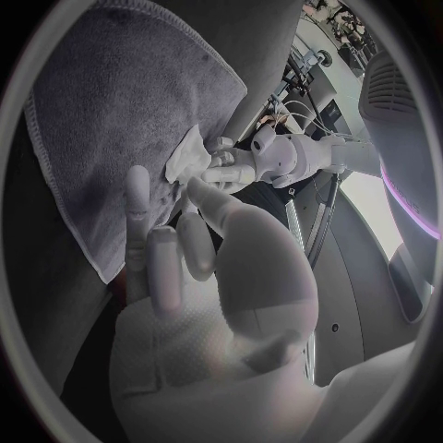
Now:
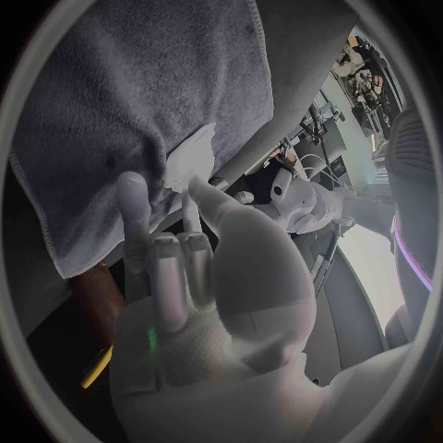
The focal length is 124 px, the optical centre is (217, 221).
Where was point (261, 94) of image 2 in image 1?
[230, 85]
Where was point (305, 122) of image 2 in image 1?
[289, 75]
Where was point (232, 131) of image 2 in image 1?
[213, 120]
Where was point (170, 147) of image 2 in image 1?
[168, 155]
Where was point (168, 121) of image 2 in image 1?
[165, 141]
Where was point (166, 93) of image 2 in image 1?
[162, 127]
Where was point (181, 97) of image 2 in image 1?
[171, 123]
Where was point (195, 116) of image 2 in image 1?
[182, 128]
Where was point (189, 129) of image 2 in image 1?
[180, 137]
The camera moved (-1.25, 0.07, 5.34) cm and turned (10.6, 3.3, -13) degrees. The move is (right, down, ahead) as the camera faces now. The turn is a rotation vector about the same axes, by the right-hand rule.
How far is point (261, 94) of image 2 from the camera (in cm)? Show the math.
In image 1: (230, 85)
Lens distortion: too large to triangulate
Depth by eye ≈ 12.3 cm
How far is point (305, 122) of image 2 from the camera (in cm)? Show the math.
In image 1: (289, 75)
Lens distortion: too large to triangulate
Depth by eye ≈ 80.5 cm
